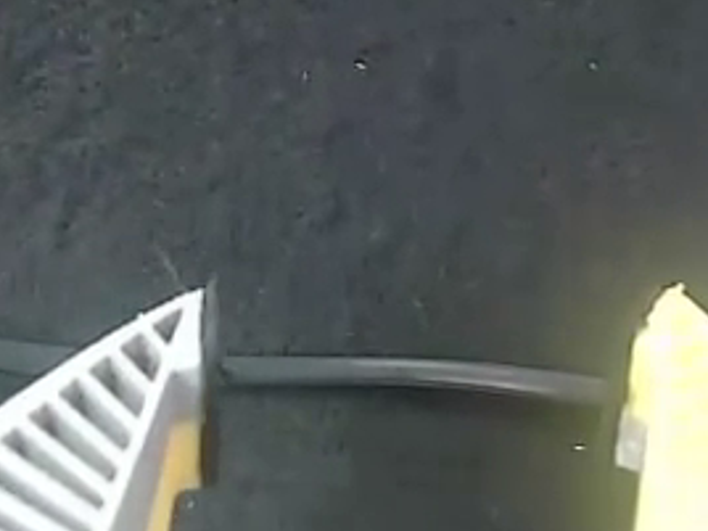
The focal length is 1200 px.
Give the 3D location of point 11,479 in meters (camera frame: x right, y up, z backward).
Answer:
(-0.028, -0.017, -0.101)

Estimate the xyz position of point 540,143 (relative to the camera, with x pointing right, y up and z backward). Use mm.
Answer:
(33, 21, -210)

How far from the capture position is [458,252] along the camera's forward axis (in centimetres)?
20.2

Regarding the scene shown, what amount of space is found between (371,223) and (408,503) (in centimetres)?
4.6

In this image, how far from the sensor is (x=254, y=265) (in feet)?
0.650

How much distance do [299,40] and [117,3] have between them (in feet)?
0.111

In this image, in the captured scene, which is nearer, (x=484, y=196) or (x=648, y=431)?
(x=648, y=431)

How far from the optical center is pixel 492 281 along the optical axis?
0.200m

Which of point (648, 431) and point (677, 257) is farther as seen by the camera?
point (677, 257)

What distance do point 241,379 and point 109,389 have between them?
3.00 inches

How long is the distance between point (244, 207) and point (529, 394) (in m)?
0.056

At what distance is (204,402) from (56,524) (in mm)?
28

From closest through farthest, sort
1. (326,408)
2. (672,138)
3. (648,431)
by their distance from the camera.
1. (648,431)
2. (326,408)
3. (672,138)

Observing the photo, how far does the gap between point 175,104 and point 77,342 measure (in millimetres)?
45

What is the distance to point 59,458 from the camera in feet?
0.337

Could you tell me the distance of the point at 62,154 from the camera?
7.98 inches

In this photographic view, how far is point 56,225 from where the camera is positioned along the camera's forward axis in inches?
7.80

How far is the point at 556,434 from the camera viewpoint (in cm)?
19.2

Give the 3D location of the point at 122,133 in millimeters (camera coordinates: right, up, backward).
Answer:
(-40, 23, -205)

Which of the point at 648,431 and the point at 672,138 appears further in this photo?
the point at 672,138

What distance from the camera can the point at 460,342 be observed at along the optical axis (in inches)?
7.73

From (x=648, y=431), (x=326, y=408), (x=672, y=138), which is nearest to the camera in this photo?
(x=648, y=431)

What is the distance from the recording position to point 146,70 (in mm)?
210
